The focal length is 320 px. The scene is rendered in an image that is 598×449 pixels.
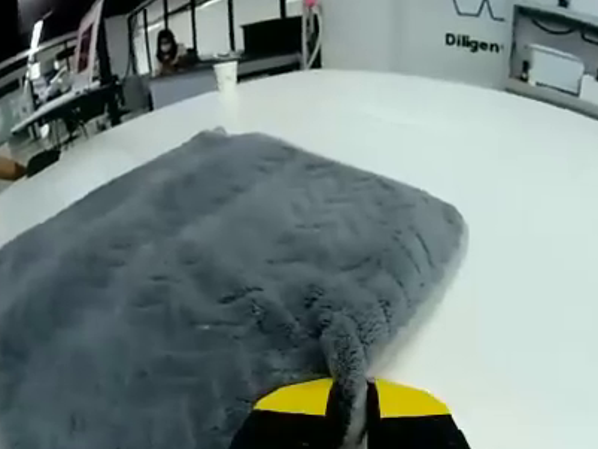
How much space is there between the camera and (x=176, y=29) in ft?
14.356

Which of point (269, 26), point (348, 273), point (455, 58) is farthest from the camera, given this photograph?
point (269, 26)

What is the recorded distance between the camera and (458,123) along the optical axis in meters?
0.438

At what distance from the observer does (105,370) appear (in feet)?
0.391

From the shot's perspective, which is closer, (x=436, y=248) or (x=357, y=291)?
(x=357, y=291)

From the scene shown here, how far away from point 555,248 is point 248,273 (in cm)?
21.4

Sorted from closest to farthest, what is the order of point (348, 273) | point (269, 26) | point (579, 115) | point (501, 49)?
point (348, 273), point (579, 115), point (501, 49), point (269, 26)

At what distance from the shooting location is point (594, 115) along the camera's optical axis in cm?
126.0

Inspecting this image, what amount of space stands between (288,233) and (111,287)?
0.386ft

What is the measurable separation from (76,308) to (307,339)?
145 millimetres

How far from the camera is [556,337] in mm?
116

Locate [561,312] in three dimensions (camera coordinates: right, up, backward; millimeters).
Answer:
(149, -51, -129)

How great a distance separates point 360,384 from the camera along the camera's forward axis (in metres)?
0.101

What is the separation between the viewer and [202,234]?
0.644ft

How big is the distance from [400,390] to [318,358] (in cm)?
3.9

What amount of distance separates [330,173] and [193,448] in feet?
0.698

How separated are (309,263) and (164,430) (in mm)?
109

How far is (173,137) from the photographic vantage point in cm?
48.2

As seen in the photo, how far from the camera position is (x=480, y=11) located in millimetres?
1748

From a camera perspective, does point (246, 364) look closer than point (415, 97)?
Yes

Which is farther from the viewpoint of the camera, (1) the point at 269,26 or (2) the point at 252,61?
(1) the point at 269,26

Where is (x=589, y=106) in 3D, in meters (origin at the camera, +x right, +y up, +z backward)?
(1.784, 0.788, -1.230)

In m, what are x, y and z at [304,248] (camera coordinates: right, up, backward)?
(0.003, -0.013, -0.175)
